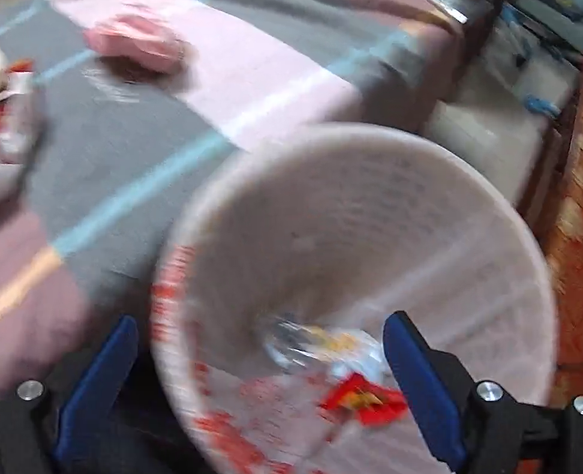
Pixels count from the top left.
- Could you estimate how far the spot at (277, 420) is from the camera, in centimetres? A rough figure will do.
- roughly 28 centimetres
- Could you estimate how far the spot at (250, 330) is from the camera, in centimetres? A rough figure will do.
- roughly 38 centimetres
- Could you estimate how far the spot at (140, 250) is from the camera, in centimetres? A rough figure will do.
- roughly 23 centimetres
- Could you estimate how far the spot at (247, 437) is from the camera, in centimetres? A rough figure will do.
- roughly 20 centimetres
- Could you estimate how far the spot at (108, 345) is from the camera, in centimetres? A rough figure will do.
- roughly 9 centimetres
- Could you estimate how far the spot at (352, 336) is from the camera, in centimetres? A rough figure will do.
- roughly 39 centimetres
